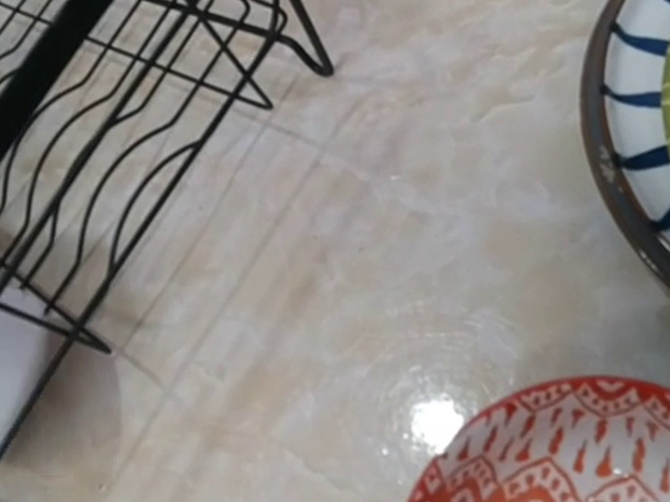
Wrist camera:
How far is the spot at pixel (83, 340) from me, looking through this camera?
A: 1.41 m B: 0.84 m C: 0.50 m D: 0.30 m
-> D
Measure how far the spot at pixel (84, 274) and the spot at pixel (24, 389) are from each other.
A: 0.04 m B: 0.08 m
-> B
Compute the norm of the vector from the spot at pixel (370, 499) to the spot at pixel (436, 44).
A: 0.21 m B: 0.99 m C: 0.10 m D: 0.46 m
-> A
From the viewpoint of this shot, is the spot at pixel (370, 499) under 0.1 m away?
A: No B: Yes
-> A
